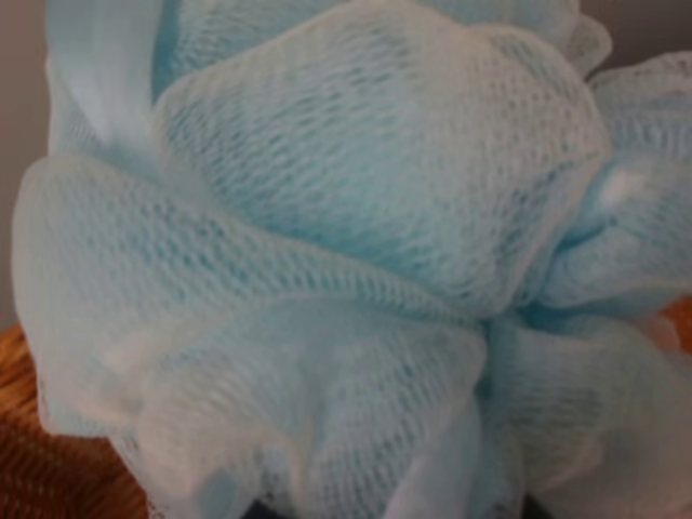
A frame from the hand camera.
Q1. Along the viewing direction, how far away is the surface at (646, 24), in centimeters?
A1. 40.5 centimetres.

